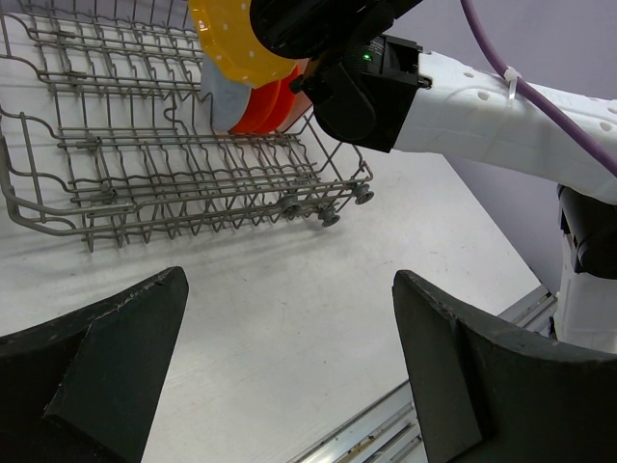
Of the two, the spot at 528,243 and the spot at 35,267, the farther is the spot at 528,243.
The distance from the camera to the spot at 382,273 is 58 centimetres.
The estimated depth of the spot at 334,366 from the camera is 46 centimetres.
